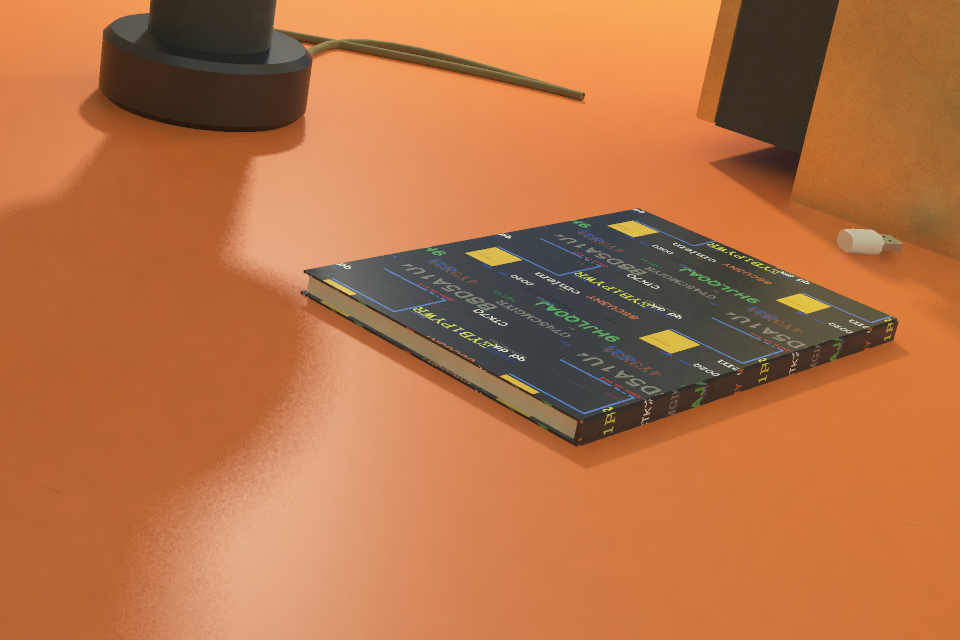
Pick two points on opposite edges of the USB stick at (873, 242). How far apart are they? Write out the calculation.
Real span ≈ 3.2 cm
Edges: (837, 242), (900, 242)
Span in the image = 900 − 837 = 63 px
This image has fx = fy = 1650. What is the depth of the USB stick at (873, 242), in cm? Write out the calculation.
Distance = focal length × real span ÷ span in the image = 1650 × 3.2 ÷ 63 = 83.8 cm
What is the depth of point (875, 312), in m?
0.707
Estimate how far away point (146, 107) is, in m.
0.818
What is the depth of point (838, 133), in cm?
85.8
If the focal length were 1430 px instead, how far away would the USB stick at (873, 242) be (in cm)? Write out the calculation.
Distance = focal length × real span ÷ span in the image = 1430 × 3.2 ÷ 63 = 72.6 cm
